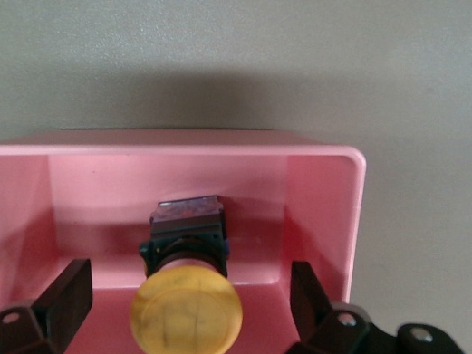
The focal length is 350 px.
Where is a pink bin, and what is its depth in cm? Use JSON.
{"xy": [29, 205], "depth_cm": 16.1}
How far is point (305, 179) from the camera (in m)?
0.170
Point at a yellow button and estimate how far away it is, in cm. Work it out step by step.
Position in the image: (186, 309)
Opposite edges: (130, 312), (241, 312)
Apparent span = 241 - 130 = 111 px
True span ≈ 3.7 cm
Depth = focal length * true span / apparent span = 350 * 3.7 / 111 = 11.7 cm
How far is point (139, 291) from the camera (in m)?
0.119
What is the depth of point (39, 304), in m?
0.116
